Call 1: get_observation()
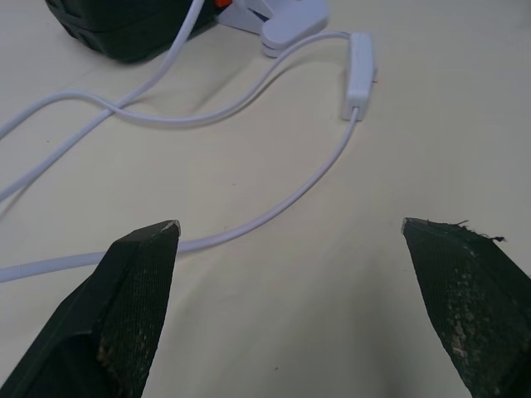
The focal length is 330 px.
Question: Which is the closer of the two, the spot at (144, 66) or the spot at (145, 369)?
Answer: The spot at (145, 369) is nearer the lens.

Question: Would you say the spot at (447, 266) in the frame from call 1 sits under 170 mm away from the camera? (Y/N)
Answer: Y

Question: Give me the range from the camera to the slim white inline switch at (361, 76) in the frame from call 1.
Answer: About 203 mm.

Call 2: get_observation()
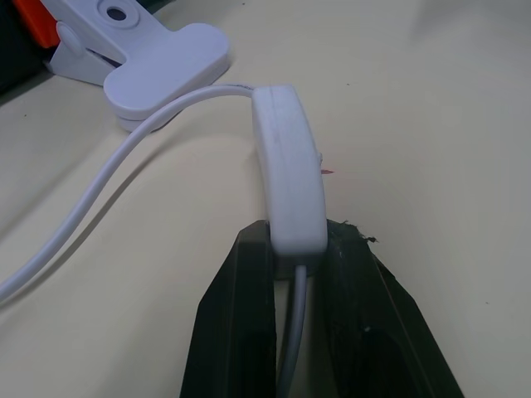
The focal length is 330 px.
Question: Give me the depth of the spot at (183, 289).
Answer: 99 mm, roughly.

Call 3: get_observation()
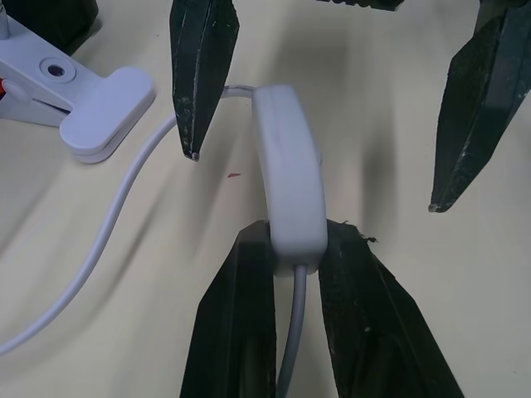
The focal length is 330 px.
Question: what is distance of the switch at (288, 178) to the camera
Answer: The switch at (288, 178) sits about 82 mm away.

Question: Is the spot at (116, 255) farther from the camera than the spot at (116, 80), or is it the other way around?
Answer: The farther one is the spot at (116, 80).

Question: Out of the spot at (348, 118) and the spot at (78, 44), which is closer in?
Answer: Looks like the spot at (348, 118).

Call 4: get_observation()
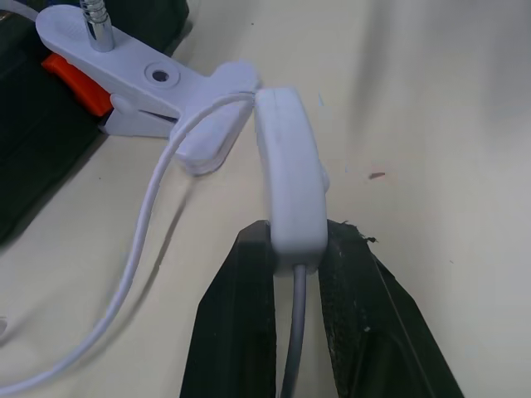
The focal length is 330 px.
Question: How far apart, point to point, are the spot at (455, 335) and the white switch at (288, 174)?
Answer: My estimate is 75 mm.

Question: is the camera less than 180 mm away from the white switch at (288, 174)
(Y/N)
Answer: Y

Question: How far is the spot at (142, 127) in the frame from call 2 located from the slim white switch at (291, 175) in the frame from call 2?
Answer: My estimate is 71 mm.

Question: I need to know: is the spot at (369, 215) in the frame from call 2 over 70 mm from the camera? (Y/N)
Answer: Y

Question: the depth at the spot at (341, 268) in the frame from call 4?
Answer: Approximately 70 mm.

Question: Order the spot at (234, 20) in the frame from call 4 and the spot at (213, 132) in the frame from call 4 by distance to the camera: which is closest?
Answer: The spot at (213, 132) in the frame from call 4 is nearer.

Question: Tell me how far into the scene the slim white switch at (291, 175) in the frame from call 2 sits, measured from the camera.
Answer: Somewhere near 84 mm.

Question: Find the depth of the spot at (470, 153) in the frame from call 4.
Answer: It's about 132 mm away.

